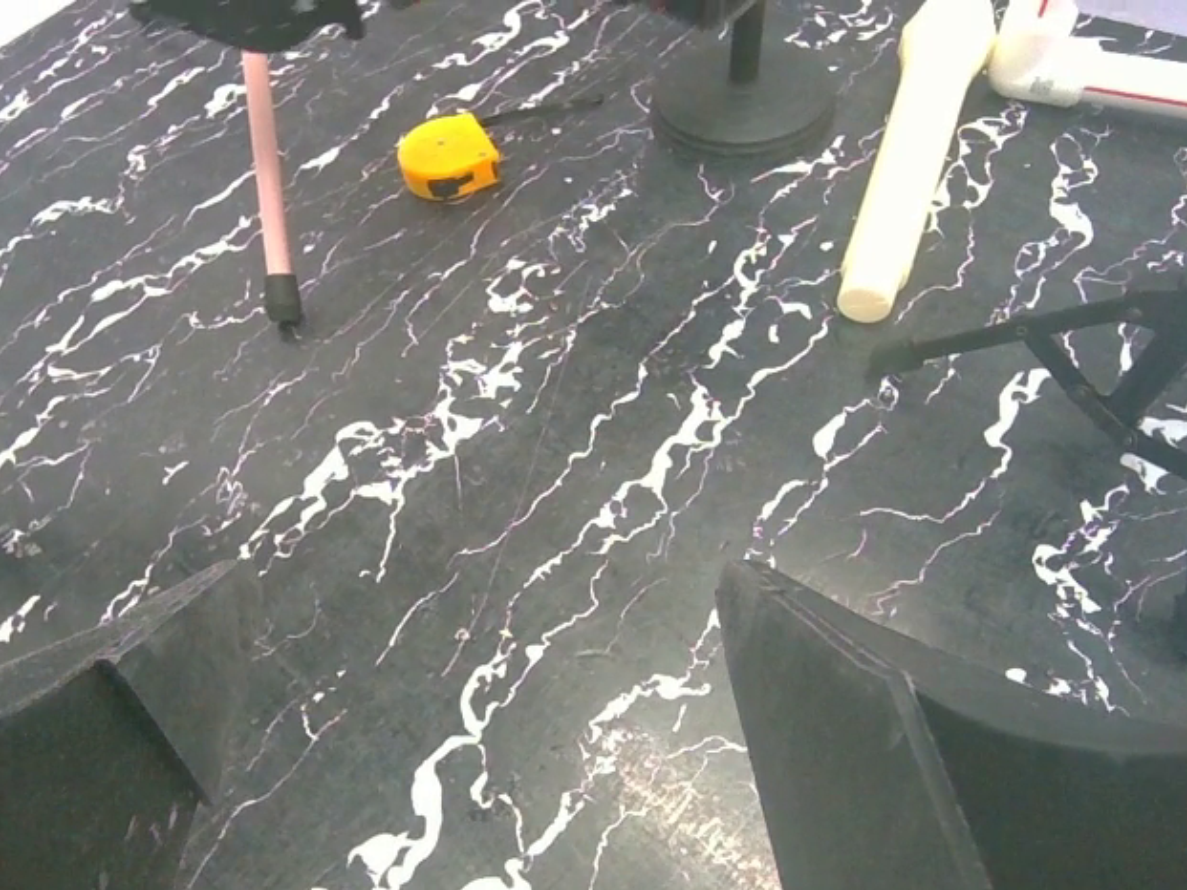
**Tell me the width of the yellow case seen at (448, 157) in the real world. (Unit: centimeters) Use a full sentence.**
The yellow case seen at (448, 157) is roughly 5.6 cm across.

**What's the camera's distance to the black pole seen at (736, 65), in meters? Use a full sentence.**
The black pole seen at (736, 65) has a depth from the camera of 0.484 m.

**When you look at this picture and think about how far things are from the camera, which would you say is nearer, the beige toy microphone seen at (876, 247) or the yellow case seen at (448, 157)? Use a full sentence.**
Of the beige toy microphone seen at (876, 247) and the yellow case seen at (448, 157), the one in front from the camera's view is the beige toy microphone.

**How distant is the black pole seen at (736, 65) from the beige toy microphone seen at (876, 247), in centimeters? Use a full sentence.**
The straight-line distance between the beige toy microphone seen at (876, 247) and the black pole seen at (736, 65) is 16.0 cm.

